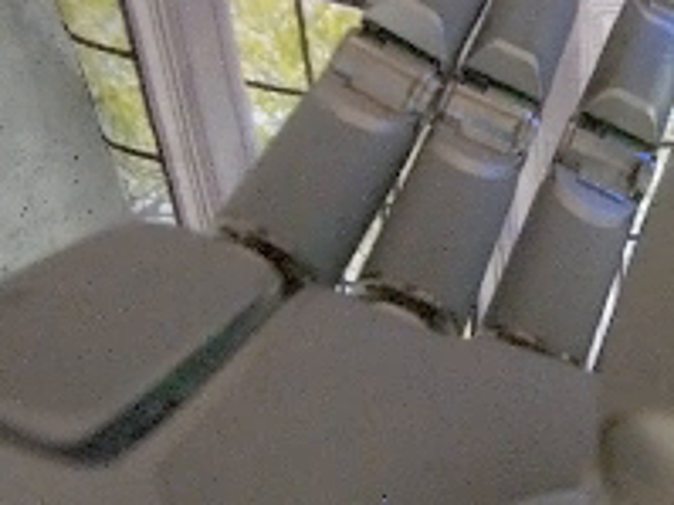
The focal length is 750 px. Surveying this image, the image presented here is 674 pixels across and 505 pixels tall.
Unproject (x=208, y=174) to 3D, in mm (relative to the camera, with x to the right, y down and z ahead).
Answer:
(-91, -58, 638)

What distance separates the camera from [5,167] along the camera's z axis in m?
0.74

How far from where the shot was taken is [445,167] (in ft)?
0.35

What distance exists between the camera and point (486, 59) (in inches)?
4.40

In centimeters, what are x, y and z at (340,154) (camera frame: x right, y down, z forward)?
(0.1, -1.2, 10.0)

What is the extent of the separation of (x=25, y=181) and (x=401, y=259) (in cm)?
71.0

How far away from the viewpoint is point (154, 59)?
1.999 ft

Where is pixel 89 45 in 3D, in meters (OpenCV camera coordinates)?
(-0.172, -0.144, 0.626)

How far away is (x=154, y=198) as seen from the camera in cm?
66.7

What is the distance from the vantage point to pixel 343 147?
10.1 centimetres

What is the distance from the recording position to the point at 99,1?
605 millimetres

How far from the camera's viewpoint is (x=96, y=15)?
2.006 feet

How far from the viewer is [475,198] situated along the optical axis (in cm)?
10.6
